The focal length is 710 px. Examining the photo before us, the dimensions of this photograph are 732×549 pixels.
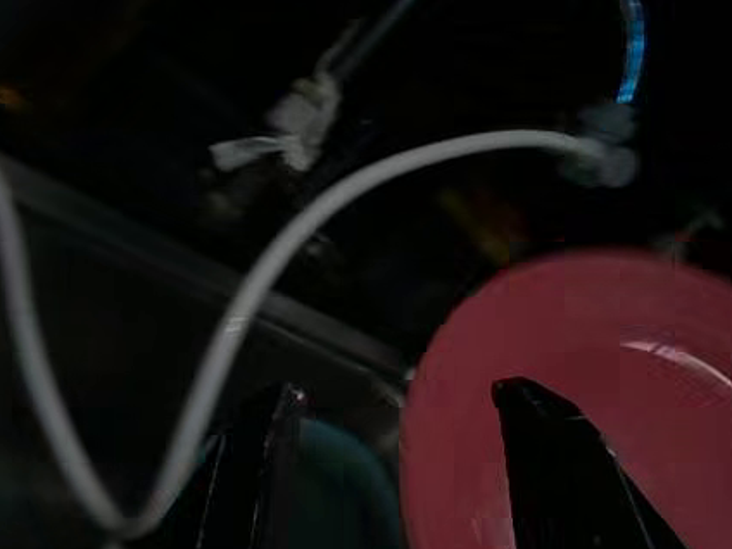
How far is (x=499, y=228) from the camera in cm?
61.9

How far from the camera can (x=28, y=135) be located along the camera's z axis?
0.359m

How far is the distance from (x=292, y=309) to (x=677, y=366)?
305mm

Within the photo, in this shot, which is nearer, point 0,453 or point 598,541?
point 598,541

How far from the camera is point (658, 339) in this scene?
0.256 metres

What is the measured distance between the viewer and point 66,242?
1.235 ft

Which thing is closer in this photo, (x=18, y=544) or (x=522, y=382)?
(x=522, y=382)

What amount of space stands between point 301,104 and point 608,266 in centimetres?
26.0

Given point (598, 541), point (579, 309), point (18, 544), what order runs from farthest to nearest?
point (18, 544) → point (579, 309) → point (598, 541)

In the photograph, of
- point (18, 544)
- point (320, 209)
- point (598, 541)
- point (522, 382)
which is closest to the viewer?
point (598, 541)

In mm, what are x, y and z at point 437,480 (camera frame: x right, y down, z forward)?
(22, 63, 214)

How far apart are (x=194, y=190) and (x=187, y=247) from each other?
51 millimetres

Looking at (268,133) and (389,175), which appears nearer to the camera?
(389,175)

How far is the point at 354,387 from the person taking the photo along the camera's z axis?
575 mm

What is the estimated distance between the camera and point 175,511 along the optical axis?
0.076 meters

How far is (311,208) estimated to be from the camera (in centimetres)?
35.3

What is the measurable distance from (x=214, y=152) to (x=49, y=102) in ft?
0.355

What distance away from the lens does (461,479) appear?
0.729 ft

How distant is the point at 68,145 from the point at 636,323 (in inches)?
12.01

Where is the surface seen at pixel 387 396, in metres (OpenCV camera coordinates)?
(0.017, 0.102, 0.591)

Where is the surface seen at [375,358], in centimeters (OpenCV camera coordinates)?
(0.7, 7.0, 59.2)

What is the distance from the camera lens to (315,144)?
457 millimetres

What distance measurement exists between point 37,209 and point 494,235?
1.235ft
